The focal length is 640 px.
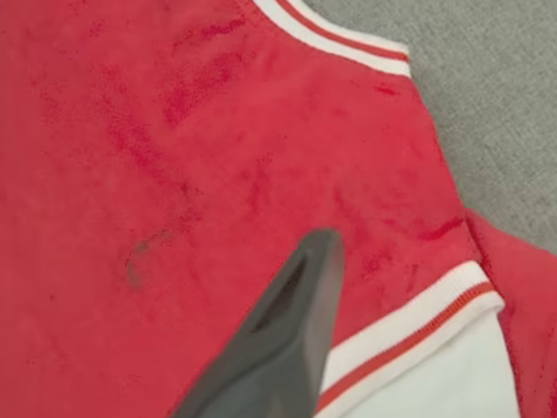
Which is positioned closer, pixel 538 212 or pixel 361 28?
pixel 538 212

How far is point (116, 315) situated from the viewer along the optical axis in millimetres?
232

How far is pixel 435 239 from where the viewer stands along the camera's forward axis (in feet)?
0.68

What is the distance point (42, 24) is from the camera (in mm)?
256

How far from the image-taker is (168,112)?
241 millimetres

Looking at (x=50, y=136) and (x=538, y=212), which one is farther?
(x=50, y=136)

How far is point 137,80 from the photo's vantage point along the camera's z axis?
0.804 feet

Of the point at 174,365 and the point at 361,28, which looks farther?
the point at 361,28

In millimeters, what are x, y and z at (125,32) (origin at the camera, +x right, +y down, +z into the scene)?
(-52, -63, 249)

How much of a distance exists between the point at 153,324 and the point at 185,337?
12mm

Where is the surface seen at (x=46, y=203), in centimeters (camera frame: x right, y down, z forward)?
(-7.6, -0.2, 24.5)

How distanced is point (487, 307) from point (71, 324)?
137 mm

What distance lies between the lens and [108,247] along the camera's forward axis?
0.778ft

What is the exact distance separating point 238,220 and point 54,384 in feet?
0.26

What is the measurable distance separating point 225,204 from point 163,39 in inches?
2.55

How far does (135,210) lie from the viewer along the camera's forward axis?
0.782 ft

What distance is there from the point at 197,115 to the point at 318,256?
14.6cm

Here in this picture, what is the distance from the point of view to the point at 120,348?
230mm

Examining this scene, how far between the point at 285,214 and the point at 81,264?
0.227 ft

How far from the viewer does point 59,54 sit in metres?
0.25

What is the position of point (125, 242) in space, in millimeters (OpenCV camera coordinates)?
(-49, 11, 237)
